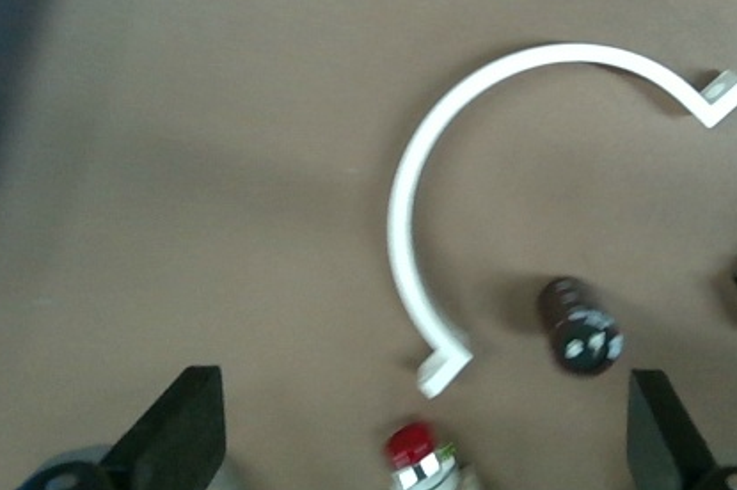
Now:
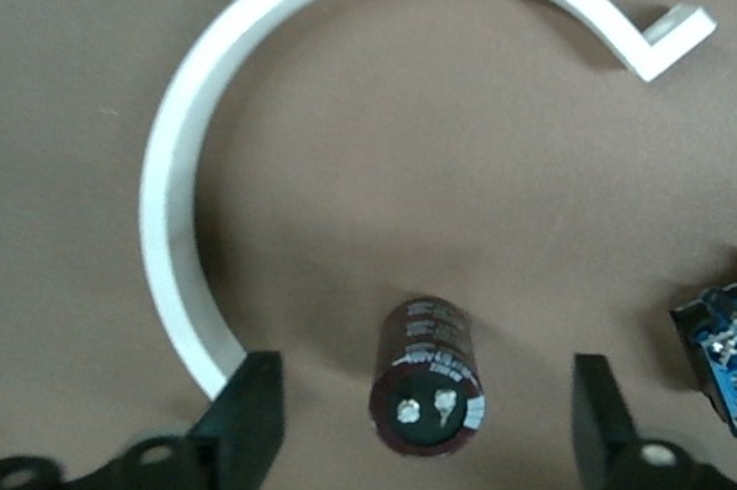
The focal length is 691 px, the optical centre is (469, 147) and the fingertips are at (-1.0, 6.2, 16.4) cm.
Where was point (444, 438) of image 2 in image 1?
[596, 365]
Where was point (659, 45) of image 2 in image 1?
[716, 103]
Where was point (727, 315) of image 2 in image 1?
out of view
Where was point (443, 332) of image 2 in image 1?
[587, 299]
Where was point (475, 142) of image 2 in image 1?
[592, 171]
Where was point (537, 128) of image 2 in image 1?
[634, 159]
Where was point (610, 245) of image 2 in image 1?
[688, 234]
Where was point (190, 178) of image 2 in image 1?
[413, 212]
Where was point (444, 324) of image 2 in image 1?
[586, 293]
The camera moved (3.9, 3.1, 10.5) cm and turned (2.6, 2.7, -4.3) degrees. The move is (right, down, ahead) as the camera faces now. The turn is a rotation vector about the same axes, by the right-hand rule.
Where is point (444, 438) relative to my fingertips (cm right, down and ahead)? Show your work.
Same point in image 1: (596, 365)
Lens distortion: small
With the camera's turn undone = (596, 365) rotated by (-2.6, -2.7, 4.3) degrees = (546, 406)
Parallax in x = 546 − 444 = 102 px
Pixels from centre = 546 − 469 = 77 px
Depth = (focal length × move right − pixels from centre × move ahead) ÷ parallax = (691 × 3.9 − 77 × 10.5) ÷ 102 = (2694.9 − 808.5) ÷ 102 = 1886.4 ÷ 102 = 18.5 cm
Right of the camera = (x − centre x) × depth ÷ focal length = (444 − 469) × 18.5 ÷ 691 = -0.7 cm
Down from the camera = (y − centre y) × depth ÷ focal length = (438 − 147) × 18.5 ÷ 691 = 7.8 cm
From the fingertips = (right, down, depth) − fingertips = (-0.7, 7.8, 18.5) − (-1.0, 6.2, 16.4) = (0.3, 1.6, 2.1) cm
If I closed now, would that point be between the fingertips? no
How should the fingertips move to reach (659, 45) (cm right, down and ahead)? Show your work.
Same point in image 1: (716, 103)
Lens distortion: small
With the camera's turn undone = (716, 103) rotated by (-2.6, -2.7, 4.3) degrees = (681, 152)
Parallax in y = 152 − 45 = 107 px
Pixels from centre = 152 − 147 = 5 px
Depth = (focal length × move down − pixels from centre × move ahead) ÷ parallax = (691 × 3.1 − 5 × 10.5) ÷ 107 = (2142.1 − 52.5) ÷ 107 = 2089.6 ÷ 107 = 19.5 cm
Right of the camera = (x − centre x) × depth ÷ focal length = (659 − 469) × 19.5 ÷ 691 = 5.4 cm
Down from the camera = (y − centre y) × depth ÷ focal length = (45 − 147) × 19.5 ÷ 691 = -2.9 cm
From the fingertips = (right, down, depth) − fingertips = (5.4, -2.9, 19.5) − (-1.0, 6.2, 16.4) = (6.4, -9.1, 3.1) cm
If I closed now, would that point be between the fingertips? no
